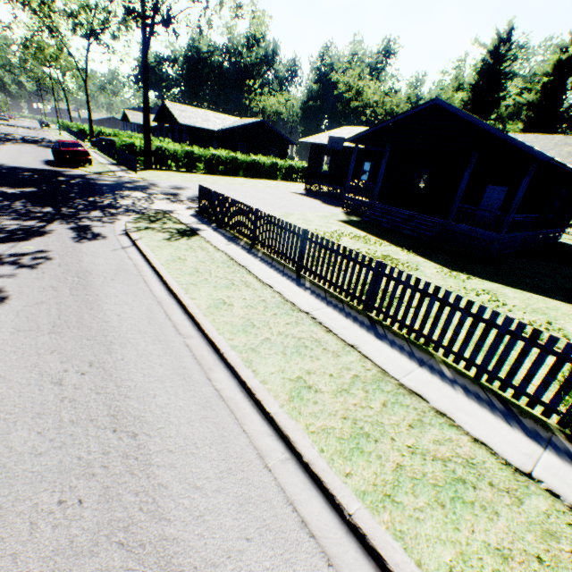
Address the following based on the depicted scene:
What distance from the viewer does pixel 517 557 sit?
8.45ft

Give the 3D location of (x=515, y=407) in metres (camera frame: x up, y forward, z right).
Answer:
(-1.86, 4.35, 3.49)

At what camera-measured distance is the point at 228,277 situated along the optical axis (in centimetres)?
712

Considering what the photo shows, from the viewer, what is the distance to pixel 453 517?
2801mm

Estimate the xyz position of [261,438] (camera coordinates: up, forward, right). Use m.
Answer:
(-1.81, 3.40, -0.29)

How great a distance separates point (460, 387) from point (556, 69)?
60220 millimetres

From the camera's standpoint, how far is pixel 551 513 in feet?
9.77

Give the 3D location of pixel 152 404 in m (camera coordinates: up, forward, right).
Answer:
(-1.49, 3.60, -1.68)

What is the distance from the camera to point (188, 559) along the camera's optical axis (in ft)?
7.63

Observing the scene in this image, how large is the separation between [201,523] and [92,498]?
103cm

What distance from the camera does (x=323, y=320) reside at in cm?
591

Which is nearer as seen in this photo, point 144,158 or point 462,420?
point 462,420

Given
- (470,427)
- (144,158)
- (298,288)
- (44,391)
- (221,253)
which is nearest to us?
(44,391)

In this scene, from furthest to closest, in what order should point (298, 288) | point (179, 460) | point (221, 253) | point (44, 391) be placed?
point (221, 253) > point (298, 288) > point (44, 391) > point (179, 460)

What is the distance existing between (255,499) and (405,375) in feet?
9.82

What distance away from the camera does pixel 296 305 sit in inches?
249

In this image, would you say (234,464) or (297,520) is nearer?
(297,520)

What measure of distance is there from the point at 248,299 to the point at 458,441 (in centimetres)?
431

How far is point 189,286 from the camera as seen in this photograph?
638cm

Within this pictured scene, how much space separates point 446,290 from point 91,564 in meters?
5.67

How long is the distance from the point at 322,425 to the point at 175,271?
202 inches

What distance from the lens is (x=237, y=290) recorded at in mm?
6570

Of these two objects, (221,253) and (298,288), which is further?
(221,253)
